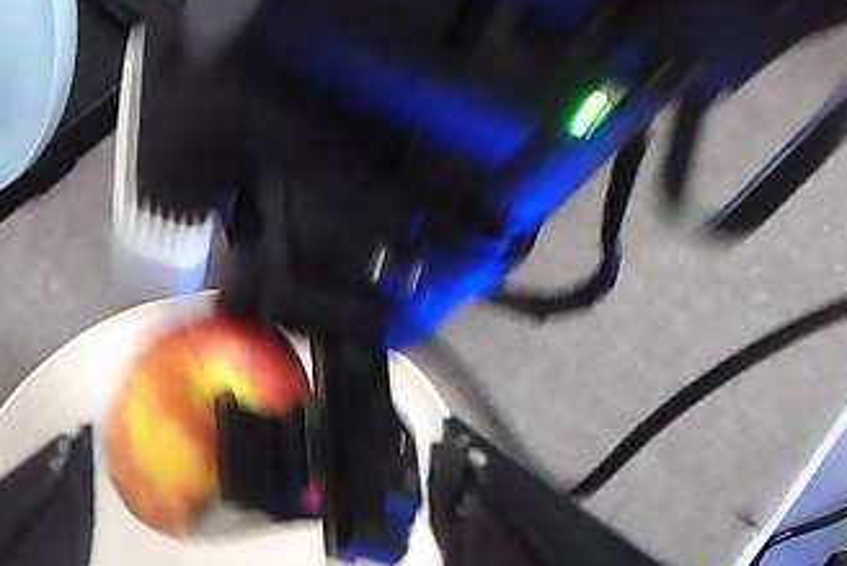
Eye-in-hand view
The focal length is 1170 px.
Which way is the apple at (x=161, y=422) from the fingertips, left or right, and how far?
Answer: left by 2.4 cm
distance camera the apple at (x=161, y=422)
Answer: 27.4 cm
